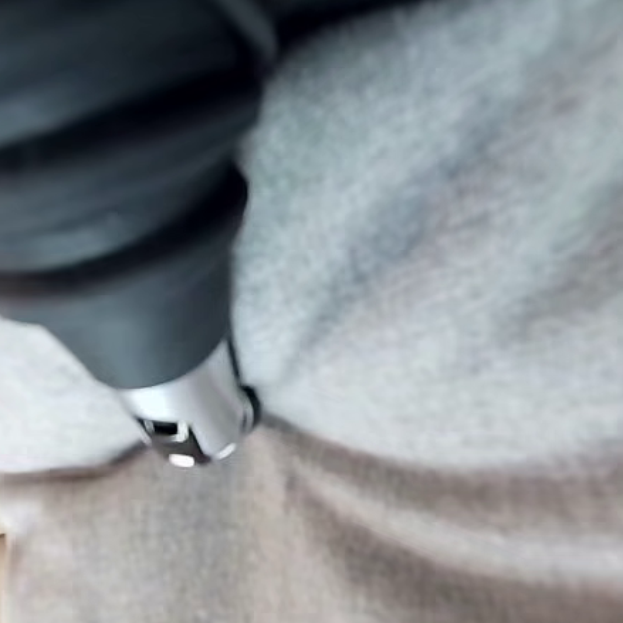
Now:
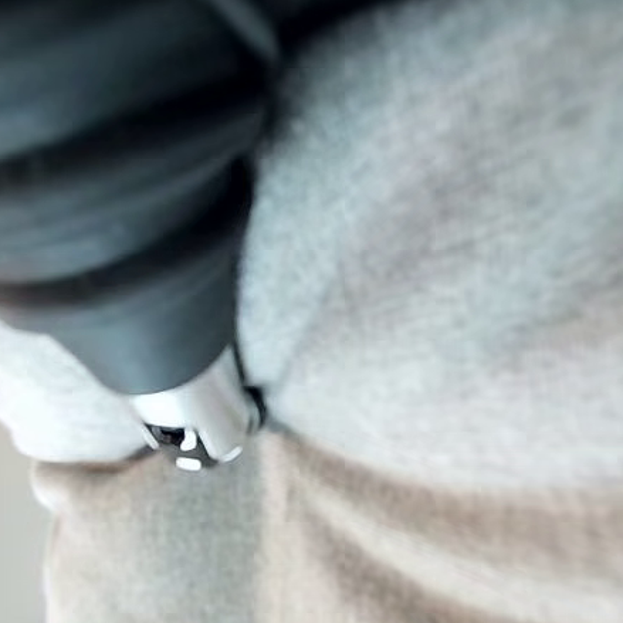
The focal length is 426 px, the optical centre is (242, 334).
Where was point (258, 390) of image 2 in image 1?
moved
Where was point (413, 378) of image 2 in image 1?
moved
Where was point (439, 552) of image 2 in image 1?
moved
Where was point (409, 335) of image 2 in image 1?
moved
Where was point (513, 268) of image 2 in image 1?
moved
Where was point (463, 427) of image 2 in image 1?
moved
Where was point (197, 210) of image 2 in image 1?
on the gripper
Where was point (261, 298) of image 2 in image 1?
moved
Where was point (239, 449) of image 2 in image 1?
moved
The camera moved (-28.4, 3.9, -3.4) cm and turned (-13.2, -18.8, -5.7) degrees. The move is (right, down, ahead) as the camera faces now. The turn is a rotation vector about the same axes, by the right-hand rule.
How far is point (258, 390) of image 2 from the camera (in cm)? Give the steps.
Same point in image 1: it moved, so can't triangulate
Depth by eye ≈ 9.6 cm
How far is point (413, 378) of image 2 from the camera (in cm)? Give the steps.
Same point in image 1: it moved, so can't triangulate
Depth by eye ≈ 7.5 cm
